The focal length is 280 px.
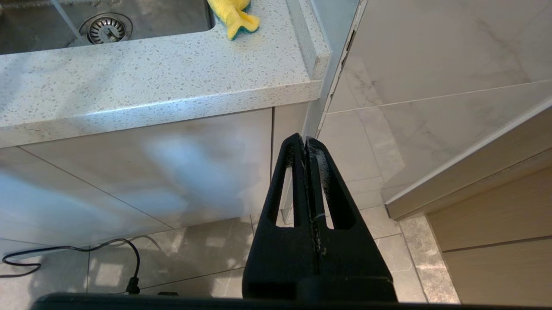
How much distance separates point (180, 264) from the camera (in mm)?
1006

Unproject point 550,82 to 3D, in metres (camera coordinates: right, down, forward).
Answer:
(0.386, -0.106, 0.384)

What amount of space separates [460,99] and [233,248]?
863 mm

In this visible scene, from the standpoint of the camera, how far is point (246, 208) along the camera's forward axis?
0.91 meters

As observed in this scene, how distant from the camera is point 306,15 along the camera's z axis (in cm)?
29.4

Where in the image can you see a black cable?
(68,248)

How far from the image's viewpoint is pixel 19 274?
40.64 inches

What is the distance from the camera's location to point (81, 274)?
1033mm

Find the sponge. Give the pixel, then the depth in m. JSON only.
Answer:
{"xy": [233, 14], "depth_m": 0.319}

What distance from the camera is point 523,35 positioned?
0.916 ft

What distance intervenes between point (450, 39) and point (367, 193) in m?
0.59

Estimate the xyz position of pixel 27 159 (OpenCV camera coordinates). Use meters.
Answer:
(-0.347, 0.003, 0.381)

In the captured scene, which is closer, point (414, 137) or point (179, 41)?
point (179, 41)

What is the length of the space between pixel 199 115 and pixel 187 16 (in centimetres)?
46.8

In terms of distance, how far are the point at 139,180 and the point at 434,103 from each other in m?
0.52

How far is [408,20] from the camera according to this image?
0.23m

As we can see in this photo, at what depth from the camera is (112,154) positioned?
412 mm

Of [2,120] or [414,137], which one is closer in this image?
[2,120]
